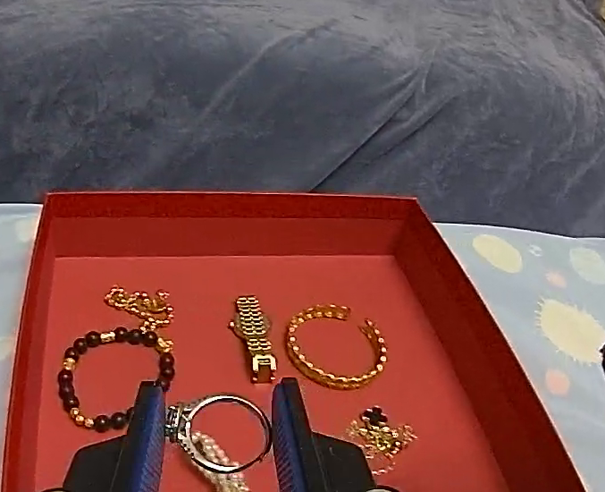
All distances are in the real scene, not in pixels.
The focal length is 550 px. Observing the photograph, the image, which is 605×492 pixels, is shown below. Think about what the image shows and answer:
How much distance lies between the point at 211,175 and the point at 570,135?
0.664 metres

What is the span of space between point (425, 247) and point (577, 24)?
3.714 feet

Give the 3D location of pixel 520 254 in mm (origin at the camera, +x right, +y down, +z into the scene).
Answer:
(186, 6, 445)

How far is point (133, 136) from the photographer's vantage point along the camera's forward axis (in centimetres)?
73.7

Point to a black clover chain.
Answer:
[376, 430]

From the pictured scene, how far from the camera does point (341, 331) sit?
0.326 m

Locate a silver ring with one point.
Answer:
[190, 437]

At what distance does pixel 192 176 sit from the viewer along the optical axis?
77.9 cm

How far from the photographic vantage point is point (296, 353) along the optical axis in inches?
11.65

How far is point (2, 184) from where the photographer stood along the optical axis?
713mm

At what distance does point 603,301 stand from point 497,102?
0.545 metres

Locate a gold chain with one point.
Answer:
(140, 304)

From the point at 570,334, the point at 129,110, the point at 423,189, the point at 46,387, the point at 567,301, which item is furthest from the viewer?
the point at 423,189

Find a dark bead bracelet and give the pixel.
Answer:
(117, 377)

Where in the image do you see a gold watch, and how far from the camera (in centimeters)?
(255,345), 29.2 centimeters

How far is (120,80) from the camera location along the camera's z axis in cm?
70.4

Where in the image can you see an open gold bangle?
[335,351]

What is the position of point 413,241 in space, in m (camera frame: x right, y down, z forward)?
(0.075, -0.004, 0.368)

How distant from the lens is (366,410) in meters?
0.281

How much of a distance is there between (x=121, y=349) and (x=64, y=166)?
1.753 ft

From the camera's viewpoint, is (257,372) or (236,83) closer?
(257,372)

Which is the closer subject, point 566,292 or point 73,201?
point 73,201

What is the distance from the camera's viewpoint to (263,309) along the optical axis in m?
0.327
